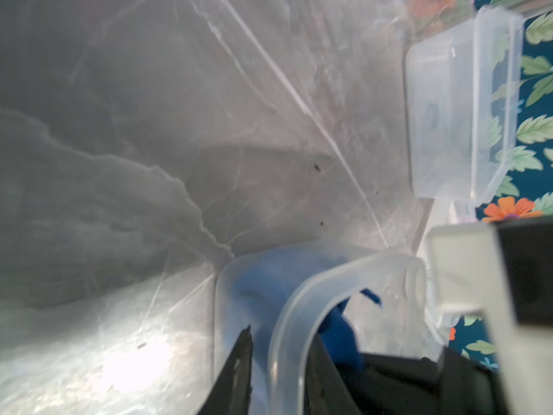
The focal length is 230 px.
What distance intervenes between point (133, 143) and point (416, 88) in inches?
10.69

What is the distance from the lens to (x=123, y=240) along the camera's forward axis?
0.338ft

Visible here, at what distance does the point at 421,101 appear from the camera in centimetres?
24.5

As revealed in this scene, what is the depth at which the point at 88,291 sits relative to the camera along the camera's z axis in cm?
9.7

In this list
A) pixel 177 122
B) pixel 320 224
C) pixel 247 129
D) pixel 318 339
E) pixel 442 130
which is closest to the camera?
pixel 318 339

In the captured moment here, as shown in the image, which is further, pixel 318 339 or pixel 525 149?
pixel 525 149

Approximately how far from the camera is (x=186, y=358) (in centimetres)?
12.4

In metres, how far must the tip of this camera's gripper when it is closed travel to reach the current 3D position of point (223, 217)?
0.067

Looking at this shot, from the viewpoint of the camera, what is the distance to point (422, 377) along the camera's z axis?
0.096m

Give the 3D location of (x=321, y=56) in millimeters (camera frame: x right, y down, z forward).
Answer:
(33, -103, 169)

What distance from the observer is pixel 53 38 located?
3.35 inches

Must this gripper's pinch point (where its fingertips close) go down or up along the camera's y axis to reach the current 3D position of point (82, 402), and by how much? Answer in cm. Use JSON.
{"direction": "down", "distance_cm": 2.5}

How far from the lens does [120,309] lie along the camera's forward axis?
10.4 cm

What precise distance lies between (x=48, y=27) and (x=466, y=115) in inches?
11.51

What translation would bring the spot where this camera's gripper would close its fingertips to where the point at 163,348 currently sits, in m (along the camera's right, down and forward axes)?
(-0.059, 0.015, 0.022)

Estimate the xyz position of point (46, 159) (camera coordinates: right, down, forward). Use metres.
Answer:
(-0.083, -0.016, 0.086)

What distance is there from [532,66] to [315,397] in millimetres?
660

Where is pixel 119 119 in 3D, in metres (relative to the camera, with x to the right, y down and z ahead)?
(-0.065, -0.034, 0.099)

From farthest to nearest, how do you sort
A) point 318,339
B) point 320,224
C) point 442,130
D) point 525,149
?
point 525,149, point 442,130, point 320,224, point 318,339

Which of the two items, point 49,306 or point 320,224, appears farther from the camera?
point 320,224

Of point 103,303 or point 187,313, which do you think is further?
point 187,313

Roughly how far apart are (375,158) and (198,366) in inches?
8.38

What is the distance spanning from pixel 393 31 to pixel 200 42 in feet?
0.694

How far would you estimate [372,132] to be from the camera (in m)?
0.219

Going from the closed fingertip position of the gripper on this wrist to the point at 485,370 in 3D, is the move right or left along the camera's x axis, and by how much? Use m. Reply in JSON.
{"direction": "right", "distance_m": 0.090}

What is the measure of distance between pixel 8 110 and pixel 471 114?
306mm

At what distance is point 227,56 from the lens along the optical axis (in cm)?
12.5
